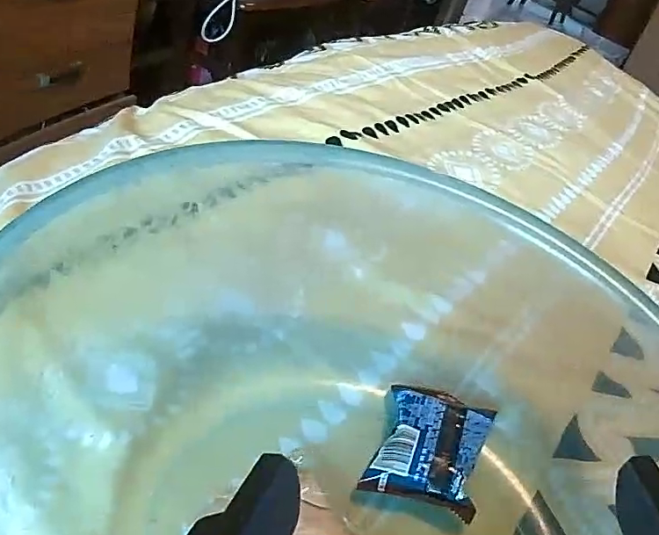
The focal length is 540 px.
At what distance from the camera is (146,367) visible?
269 millimetres

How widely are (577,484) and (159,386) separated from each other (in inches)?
9.43

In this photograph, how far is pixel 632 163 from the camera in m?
0.706

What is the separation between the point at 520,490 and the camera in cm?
27.5

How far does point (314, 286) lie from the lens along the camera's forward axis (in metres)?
0.308

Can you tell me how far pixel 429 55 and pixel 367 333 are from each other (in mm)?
572

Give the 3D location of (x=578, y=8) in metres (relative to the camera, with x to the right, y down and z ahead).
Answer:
(1.958, -2.278, 3.861)

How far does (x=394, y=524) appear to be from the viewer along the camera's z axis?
9.82 inches

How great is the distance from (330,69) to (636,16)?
143.5 cm

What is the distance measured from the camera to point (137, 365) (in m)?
0.266

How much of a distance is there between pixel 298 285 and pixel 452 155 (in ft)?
1.042

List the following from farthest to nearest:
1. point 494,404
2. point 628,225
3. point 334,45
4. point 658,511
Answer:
point 334,45, point 628,225, point 494,404, point 658,511

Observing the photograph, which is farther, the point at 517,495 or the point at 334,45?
the point at 334,45

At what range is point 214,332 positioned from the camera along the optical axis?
291 mm

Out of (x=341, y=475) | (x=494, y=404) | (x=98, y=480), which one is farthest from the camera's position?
(x=494, y=404)

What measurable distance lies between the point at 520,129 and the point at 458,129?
0.115 m

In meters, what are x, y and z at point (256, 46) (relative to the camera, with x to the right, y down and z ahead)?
(-0.207, -0.552, 1.282)

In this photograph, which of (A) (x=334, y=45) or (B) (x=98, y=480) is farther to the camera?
(A) (x=334, y=45)

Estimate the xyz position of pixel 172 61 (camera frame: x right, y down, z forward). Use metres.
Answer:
(-0.443, -0.549, 1.340)

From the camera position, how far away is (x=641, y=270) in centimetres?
51.0

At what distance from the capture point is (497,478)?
0.280 m

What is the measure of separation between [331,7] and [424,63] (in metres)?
0.811

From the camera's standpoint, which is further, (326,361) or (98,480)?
(326,361)
